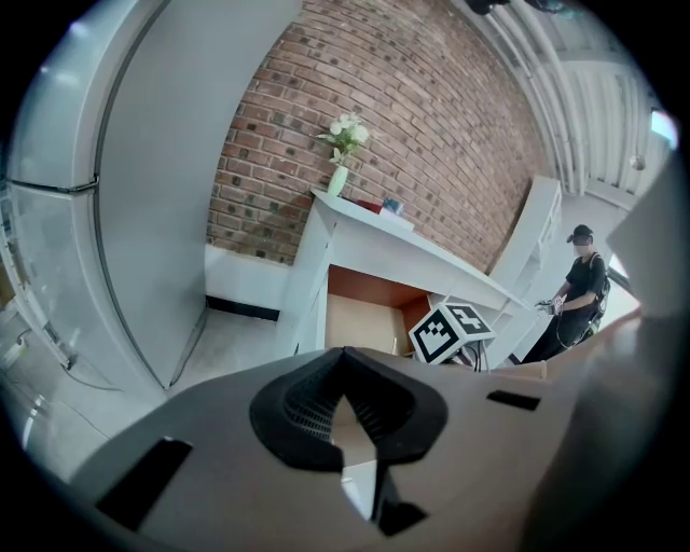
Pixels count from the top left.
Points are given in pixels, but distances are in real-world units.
What's the as-the-crow-flies distance from the spot at pixel (343, 290) to the spot at pixel (257, 164)? Answer in a sentence.
My estimate is 61.0 cm.
Distance of the spot at pixel (459, 180) from the lens? Tell me briefly.
80.0 cm from the camera.
What distance is the spot at pixel (371, 414) from the camera at? Tell me briefly.
7.5 cm, roughly.
Tell me how far into the scene the spot at pixel (372, 185) sits, measured from the camera. Tell me briefly.
70.4 cm or so.
I want to know how far the spot at pixel (371, 414) is from the spot at pixel (459, 180). Tell me briefly.
approx 119.7 cm
From this vantage point, how far off is the spot at pixel (343, 290)? Tell me briefly.
Maybe 38.9 cm.
Work out which of the spot at pixel (488, 204) and the spot at pixel (237, 208) is closer to the camera. Answer in a sentence.
The spot at pixel (237, 208) is the nearer one.
What's the depth to the spot at pixel (257, 164)? Answer in a sentence.
The depth is 53.3 cm.
